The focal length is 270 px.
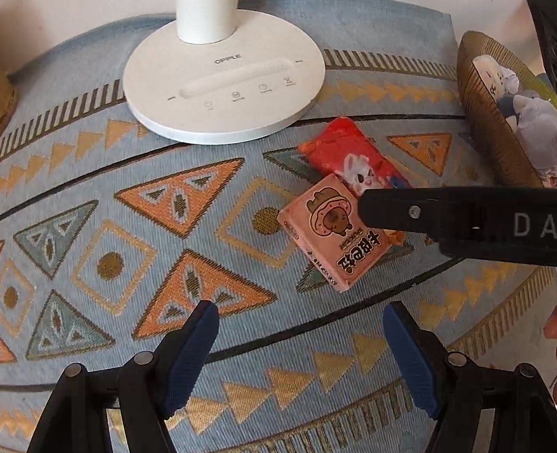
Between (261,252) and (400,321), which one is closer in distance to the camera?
(400,321)

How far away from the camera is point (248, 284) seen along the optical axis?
5.79 inches

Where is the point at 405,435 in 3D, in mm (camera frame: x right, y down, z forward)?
(86, 148, 130)

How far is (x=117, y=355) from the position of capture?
12.2 cm

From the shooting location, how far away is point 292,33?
7.48 inches

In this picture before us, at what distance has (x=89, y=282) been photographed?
0.429ft

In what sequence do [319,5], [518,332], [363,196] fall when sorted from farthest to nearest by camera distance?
[319,5] > [518,332] > [363,196]

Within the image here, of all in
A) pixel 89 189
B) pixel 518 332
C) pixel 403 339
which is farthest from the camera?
pixel 518 332

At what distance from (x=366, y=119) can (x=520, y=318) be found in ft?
0.80

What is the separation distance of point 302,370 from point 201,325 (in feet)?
0.24

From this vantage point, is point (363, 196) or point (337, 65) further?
point (337, 65)

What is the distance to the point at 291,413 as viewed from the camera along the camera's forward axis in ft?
0.42

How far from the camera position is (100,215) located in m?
0.14

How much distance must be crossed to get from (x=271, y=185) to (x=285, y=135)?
39mm

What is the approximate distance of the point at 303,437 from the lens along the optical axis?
124 millimetres

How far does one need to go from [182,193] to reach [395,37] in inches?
11.97

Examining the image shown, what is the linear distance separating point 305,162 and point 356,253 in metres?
0.07

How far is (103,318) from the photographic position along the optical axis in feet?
0.42

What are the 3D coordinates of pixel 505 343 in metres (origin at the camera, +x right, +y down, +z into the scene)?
(0.206, 0.107, 0.161)

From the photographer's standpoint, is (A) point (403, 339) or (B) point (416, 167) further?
(B) point (416, 167)

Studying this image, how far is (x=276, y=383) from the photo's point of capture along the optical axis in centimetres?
13.3

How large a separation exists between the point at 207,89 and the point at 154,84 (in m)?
0.04

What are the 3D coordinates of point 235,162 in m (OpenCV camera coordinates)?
(-0.028, -0.041, 0.166)
